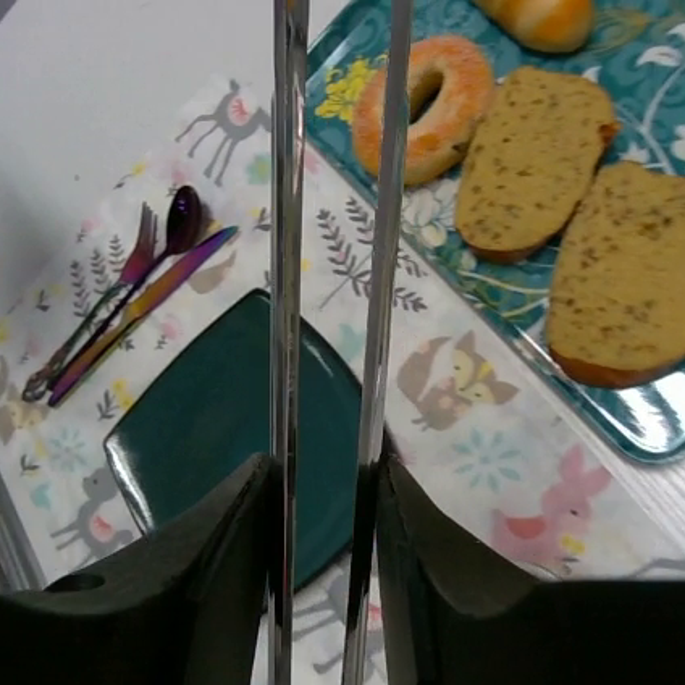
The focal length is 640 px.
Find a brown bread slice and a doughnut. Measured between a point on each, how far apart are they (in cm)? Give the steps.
Brown bread slice: pixel (548, 128), depth ≈ 36.0 cm
Doughnut: pixel (451, 71), depth ≈ 38.0 cm
Offset across the image ≈ 6.8 cm
Depth offset = 38.0 - 36.0 = 2.0 cm
Distance = √(offset across the image² + depth offset²) = √(6.8² + 2.0²) = 7.1 cm
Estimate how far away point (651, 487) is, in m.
0.333
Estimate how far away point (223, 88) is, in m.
0.507
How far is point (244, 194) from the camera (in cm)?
47.8
